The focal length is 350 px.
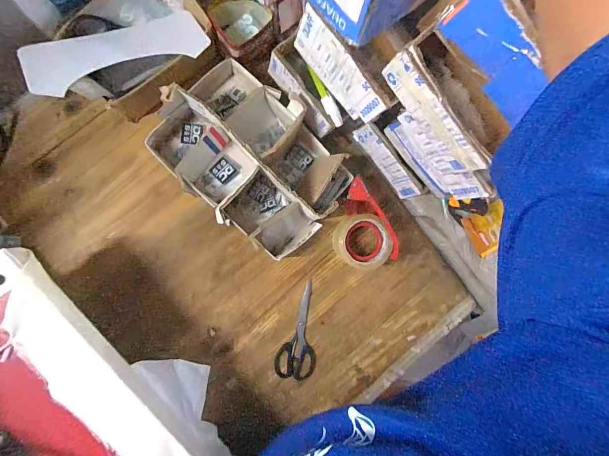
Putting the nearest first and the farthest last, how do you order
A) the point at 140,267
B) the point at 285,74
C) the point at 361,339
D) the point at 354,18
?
the point at 354,18 → the point at 285,74 → the point at 140,267 → the point at 361,339

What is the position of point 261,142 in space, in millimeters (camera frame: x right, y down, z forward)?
(-82, -162, 657)

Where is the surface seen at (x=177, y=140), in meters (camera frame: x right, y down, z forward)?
(-0.233, -0.162, 0.640)

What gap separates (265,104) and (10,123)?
0.453m

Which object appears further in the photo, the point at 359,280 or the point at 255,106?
the point at 359,280

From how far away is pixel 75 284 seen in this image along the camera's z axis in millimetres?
608

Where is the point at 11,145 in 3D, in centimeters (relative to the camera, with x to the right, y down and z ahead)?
(-52.5, -14.7, 62.3)

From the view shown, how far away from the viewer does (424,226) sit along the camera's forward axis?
71.3 cm

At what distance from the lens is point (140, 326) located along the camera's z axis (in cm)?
63.6

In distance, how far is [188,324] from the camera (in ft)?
2.102

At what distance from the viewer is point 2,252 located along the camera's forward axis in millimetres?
436

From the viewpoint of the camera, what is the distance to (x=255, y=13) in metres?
0.611

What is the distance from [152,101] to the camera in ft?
2.059

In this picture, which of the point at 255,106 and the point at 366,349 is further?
the point at 366,349

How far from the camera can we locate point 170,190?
2.119 feet

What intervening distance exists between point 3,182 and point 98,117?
0.198m

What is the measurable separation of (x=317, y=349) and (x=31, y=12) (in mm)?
710

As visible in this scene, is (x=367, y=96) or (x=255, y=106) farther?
(x=255, y=106)

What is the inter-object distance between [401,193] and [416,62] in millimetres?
328

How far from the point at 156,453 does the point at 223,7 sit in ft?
2.271

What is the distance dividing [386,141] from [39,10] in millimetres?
554

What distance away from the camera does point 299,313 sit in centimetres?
67.4

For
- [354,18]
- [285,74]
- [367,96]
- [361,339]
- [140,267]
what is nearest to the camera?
[354,18]
